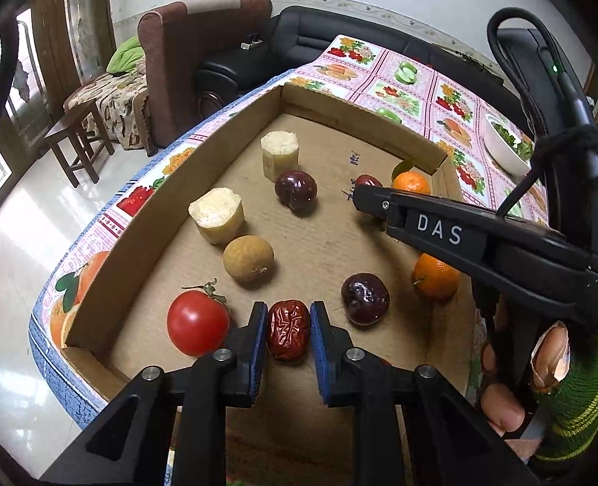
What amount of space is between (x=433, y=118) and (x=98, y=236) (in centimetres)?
49.8

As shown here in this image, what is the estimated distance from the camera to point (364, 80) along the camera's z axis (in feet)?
1.183

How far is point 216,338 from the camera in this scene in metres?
0.102

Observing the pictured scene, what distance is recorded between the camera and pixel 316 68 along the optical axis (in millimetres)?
351

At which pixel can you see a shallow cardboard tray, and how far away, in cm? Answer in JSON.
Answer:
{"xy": [207, 155], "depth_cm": 15.9}

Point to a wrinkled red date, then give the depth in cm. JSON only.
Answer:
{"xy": [288, 329], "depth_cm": 10.8}

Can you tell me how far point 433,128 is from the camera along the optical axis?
1.032 feet

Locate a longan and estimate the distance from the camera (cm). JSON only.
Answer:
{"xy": [247, 257], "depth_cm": 12.5}

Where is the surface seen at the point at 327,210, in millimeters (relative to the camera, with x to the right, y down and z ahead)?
(21, -25, 180)

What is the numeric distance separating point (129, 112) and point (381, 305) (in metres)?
1.628

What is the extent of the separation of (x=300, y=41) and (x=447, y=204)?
158.9cm

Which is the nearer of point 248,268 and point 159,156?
point 248,268

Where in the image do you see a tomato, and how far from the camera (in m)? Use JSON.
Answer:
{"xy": [197, 323], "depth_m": 0.097}

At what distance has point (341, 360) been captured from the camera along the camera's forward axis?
76 millimetres

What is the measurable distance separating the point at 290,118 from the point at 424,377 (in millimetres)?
265

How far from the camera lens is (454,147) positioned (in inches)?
11.72

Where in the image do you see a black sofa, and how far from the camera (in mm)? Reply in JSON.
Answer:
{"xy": [300, 43], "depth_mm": 1088}

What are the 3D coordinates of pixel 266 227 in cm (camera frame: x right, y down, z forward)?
(-2.2, -1.1, 16.3)

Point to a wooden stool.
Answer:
(79, 144)

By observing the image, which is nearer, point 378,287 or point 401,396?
point 401,396

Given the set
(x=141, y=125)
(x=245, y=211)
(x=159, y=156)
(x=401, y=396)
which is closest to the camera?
(x=401, y=396)

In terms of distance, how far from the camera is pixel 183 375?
0.069 m

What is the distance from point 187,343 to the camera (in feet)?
0.314
